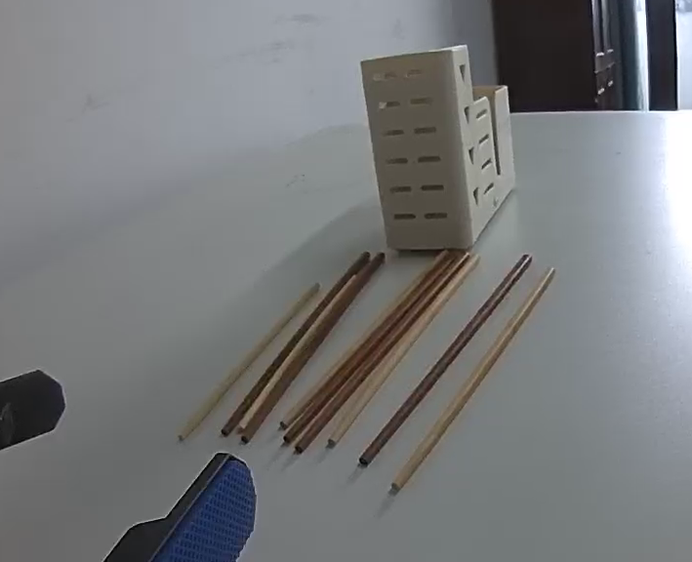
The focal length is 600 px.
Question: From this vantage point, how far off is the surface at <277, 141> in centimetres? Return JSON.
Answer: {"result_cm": 115.3}

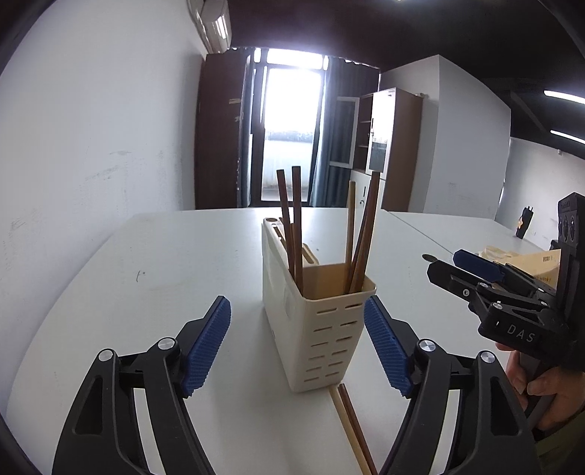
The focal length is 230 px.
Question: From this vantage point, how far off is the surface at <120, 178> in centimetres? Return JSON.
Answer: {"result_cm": 69.5}

